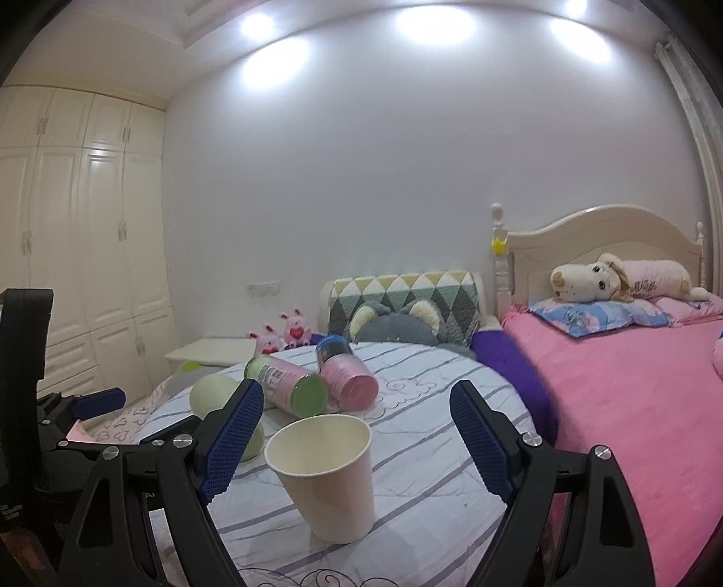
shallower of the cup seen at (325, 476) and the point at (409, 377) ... The cup seen at (325, 476)
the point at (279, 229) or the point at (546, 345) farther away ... The point at (279, 229)
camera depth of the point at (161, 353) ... 171.1 cm
